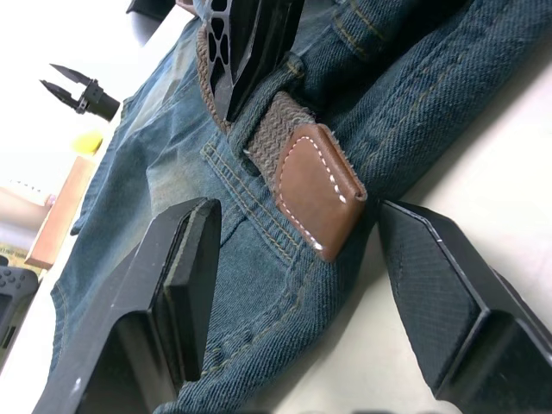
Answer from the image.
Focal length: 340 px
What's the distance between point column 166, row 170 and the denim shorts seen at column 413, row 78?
215 millimetres
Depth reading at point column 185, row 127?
282 millimetres
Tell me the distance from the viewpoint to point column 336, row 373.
98 millimetres
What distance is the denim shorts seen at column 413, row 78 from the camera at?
101 millimetres
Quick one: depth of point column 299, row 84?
130 millimetres
